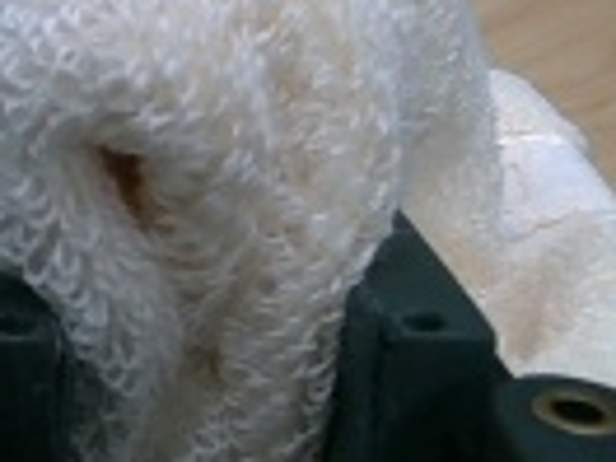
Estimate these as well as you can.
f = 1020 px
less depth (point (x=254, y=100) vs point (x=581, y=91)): Point (x=254, y=100).
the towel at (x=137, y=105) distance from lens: 0.075 m.
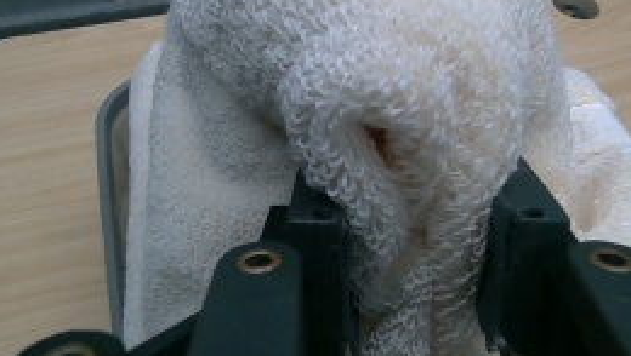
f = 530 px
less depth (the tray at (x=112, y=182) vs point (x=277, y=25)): Point (x=277, y=25).
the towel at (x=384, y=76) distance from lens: 0.074 m.
